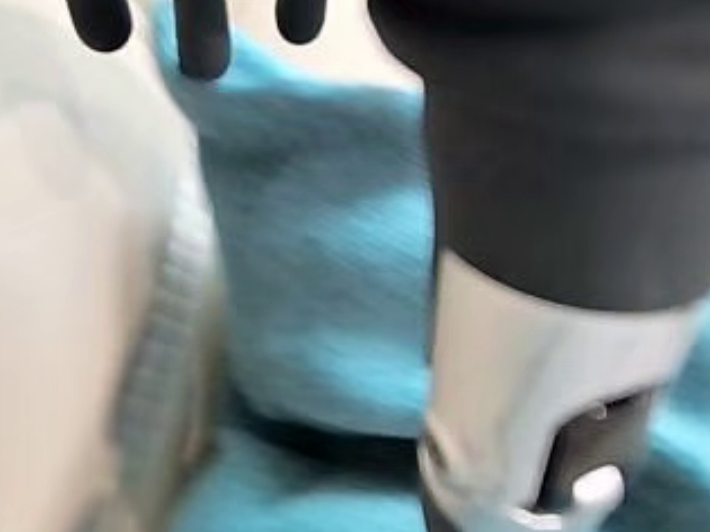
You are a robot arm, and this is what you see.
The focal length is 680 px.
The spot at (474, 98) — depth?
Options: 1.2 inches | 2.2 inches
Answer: 2.2 inches
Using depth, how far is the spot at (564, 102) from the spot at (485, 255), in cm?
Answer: 1.7 centimetres
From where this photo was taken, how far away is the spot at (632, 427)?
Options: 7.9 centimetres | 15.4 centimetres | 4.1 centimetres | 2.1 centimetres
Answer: 7.9 centimetres
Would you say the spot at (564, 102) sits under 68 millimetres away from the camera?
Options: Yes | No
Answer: Yes
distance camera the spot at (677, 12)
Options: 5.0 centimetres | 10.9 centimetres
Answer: 5.0 centimetres
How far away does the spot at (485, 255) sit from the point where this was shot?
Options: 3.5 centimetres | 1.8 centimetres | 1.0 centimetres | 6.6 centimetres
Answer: 6.6 centimetres
